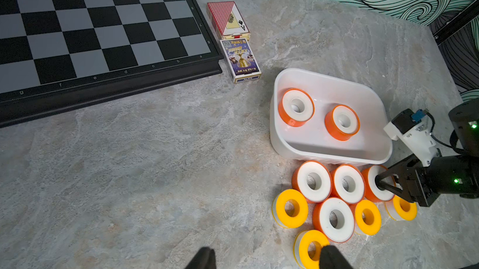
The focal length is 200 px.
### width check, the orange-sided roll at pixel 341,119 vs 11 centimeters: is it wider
no

